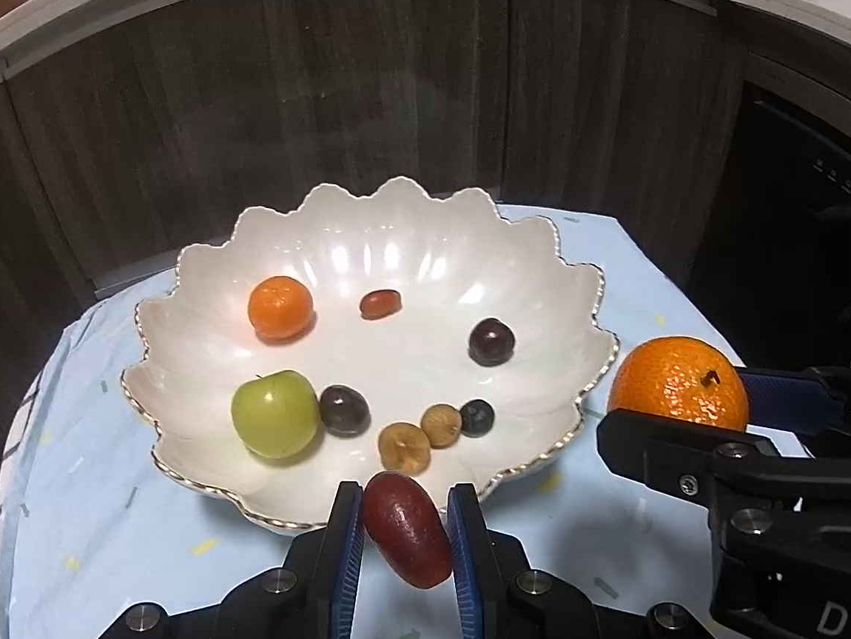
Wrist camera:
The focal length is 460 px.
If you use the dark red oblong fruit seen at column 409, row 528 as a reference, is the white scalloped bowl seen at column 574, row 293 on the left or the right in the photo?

right

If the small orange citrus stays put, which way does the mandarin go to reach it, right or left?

left

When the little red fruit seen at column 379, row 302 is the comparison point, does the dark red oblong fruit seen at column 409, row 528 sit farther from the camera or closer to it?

closer

